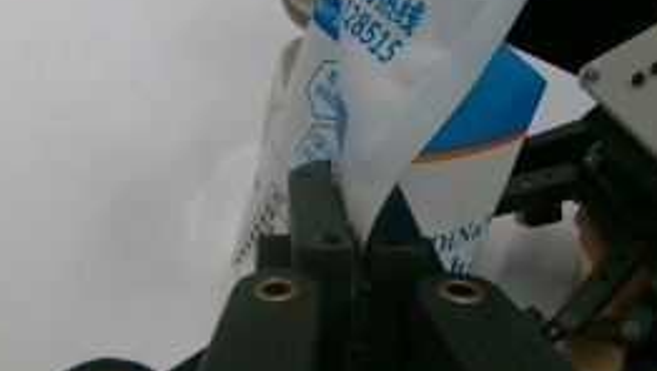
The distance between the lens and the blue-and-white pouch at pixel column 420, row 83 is 3.7 inches.
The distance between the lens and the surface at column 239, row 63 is 15.3 inches.
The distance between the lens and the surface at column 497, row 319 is 2.8 inches.
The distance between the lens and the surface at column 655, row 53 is 7.8 inches.
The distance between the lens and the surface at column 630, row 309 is 8.6 inches.
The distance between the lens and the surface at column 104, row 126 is 12.7 inches.
